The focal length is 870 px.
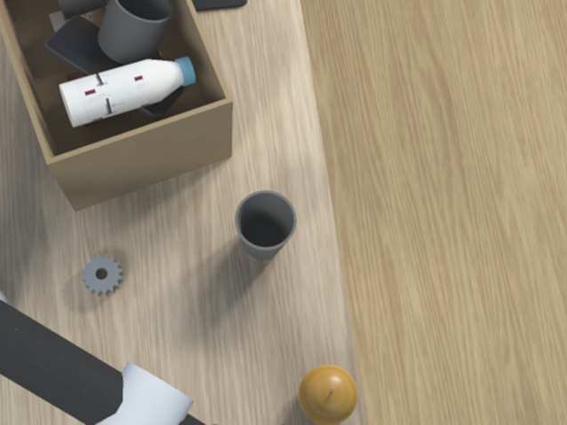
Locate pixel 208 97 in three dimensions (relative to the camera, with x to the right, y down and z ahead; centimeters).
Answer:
(-9.0, -13.8, 104.1)

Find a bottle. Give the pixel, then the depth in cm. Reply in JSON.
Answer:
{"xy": [124, 88], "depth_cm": 91.3}

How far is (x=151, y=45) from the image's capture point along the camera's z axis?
969 millimetres

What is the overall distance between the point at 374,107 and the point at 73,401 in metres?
1.344

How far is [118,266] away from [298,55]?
0.355 metres

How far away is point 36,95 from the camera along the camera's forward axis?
103.4 centimetres

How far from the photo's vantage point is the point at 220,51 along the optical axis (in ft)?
3.635

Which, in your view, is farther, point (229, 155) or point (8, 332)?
point (229, 155)

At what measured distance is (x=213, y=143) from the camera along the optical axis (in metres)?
1.001

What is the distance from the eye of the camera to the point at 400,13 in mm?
2031

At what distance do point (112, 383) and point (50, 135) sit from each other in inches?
14.79

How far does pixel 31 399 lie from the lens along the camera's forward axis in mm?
973

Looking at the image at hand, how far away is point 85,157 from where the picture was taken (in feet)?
2.933

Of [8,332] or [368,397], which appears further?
[368,397]

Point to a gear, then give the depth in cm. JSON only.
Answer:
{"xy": [98, 268], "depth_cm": 99.9}

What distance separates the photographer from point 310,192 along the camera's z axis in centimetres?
106.3

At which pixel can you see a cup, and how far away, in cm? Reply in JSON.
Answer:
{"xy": [265, 223], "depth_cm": 104.4}

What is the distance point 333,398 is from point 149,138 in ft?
1.118

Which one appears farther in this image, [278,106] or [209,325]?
[278,106]

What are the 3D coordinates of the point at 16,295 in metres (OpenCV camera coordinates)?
(-0.309, 0.096, 1.005)
